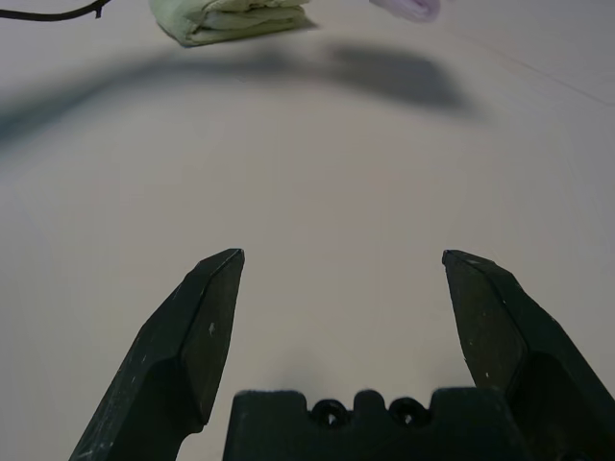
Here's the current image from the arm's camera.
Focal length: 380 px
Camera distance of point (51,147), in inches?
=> 11.1 inches.
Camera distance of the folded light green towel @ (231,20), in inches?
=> 17.4 inches.
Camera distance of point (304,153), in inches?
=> 11.6 inches.
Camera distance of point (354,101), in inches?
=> 14.3 inches.
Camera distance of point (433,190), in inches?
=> 10.9 inches.
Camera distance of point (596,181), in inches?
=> 12.0 inches.
